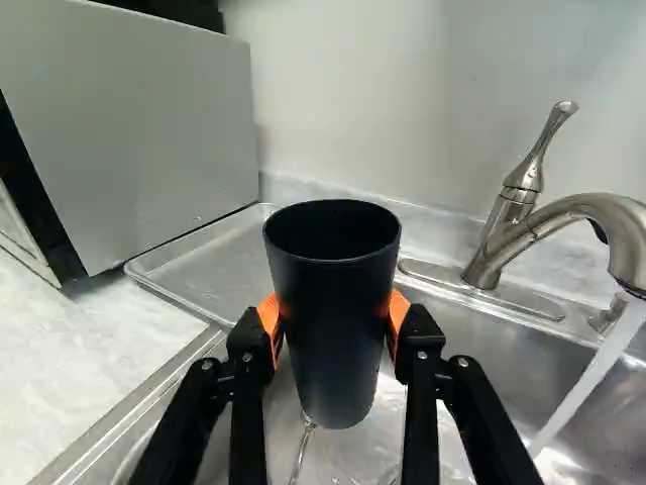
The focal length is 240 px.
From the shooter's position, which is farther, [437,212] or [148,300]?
[437,212]

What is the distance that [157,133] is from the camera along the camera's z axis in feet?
1.090

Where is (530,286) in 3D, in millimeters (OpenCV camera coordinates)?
(364, 63, 438)

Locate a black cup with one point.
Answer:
(335, 304)

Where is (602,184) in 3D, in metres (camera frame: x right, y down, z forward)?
(0.425, -0.106, 0.366)

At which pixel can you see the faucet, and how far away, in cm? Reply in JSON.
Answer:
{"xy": [606, 216], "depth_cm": 18.5}

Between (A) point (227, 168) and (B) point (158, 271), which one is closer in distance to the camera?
(B) point (158, 271)

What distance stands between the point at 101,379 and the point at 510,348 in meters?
0.530

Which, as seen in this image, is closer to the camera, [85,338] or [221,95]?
[85,338]

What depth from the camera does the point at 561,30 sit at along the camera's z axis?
0.311 m

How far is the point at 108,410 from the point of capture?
212 mm

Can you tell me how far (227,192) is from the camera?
0.477 m

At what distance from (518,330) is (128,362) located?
512mm

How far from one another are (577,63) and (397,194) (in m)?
0.313

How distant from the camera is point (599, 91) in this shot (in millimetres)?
322

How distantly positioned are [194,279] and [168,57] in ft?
1.005

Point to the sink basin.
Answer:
[473,353]

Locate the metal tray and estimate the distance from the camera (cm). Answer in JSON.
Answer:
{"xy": [218, 266], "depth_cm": 40.4}

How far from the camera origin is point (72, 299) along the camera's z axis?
318 mm

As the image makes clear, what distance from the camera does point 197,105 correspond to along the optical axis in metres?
0.370

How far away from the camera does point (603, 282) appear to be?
39.5cm
